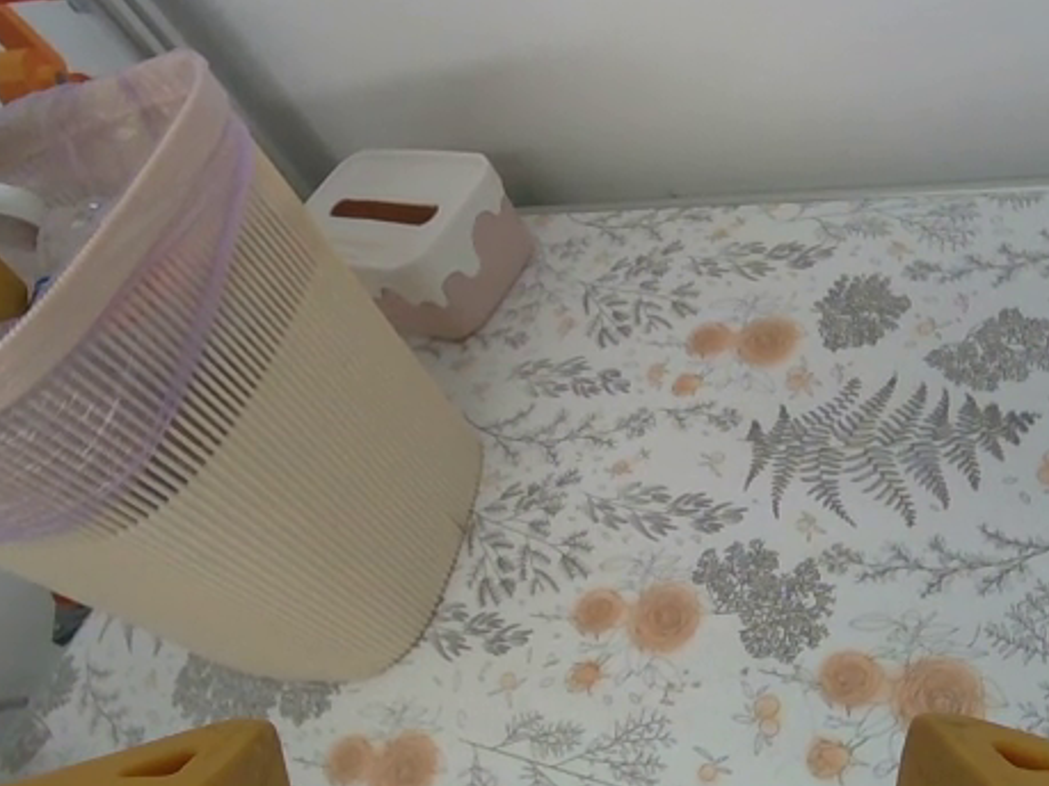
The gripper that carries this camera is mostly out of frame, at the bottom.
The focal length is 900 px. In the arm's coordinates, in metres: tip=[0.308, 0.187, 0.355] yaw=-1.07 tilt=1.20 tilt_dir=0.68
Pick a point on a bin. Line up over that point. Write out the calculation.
Bin: at (220, 437)
Where the gripper would land: below the picture
Offset right in the picture ≈ -0.241 m
Offset up in the picture ≈ 0.226 m
Picture right, in the arm's axes = (cos(yaw), sin(yaw)) = (cos(-1.07), sin(-1.07)) = (0.480, -0.877)
Picture up, in the arm's axes = (-sin(yaw), cos(yaw)) = (0.877, 0.480)
Move = offset right × picture right + offset up × picture up = -0.241 × (0.480, -0.877) + 0.226 × (0.877, 0.480) = (0.083, 0.320) m
Target = tip + move = (0.308, 0.187) + (0.083, 0.320) = (0.391, 0.507) m
Length of the move = √(0.083² + 0.320²) = 0.331 m
Lined up before the move (within 0.02 m)? 0.331 ≥ 0.02, so no
